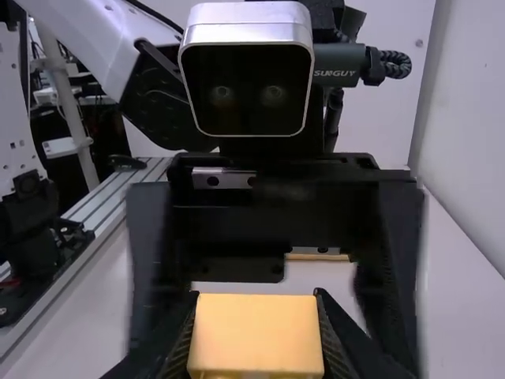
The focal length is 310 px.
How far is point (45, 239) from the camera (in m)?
0.444
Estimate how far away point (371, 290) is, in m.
0.111
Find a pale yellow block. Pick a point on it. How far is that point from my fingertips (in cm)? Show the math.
Where the fingertips would meet: pixel (255, 306), depth ≈ 9.5 cm
Pale yellow block: pixel (265, 335), depth ≈ 7.6 cm
Forward = object depth − fingertip depth = 7.6 − 9.5 = -1.9 cm
Right of the fingertips ≈ 0.2 cm
Down from the fingertips ≈ 0.0 cm
Distance = √(forward² + right² + down²) = √((-1.9)² + 0.2² + 0.0²) = 1.9 cm
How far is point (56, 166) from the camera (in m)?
1.335
